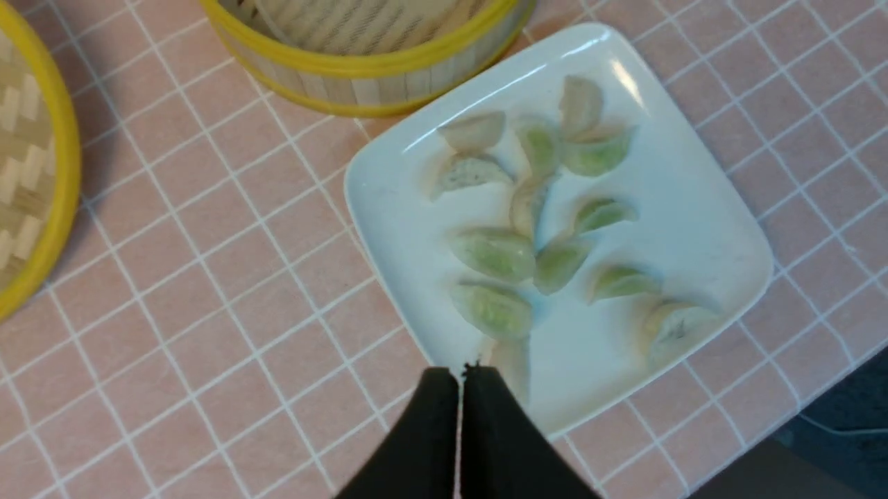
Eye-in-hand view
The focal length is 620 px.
**Question:** Can I get the width of the pale green dumpling located at [491, 250]?
**Answer:** Roughly 3.3 cm.

**Question:** What length does the pale green dumpling located at [491, 250] have?
**Answer:** About 5.8 cm, I think.

**Question:** the depth at the pale green dumpling located at [491, 250]?
**Answer:** 42.5 cm.

**Question:** distance from camera to the plate located at [695, 238]?
**Answer:** It's roughly 43.9 cm from the lens.

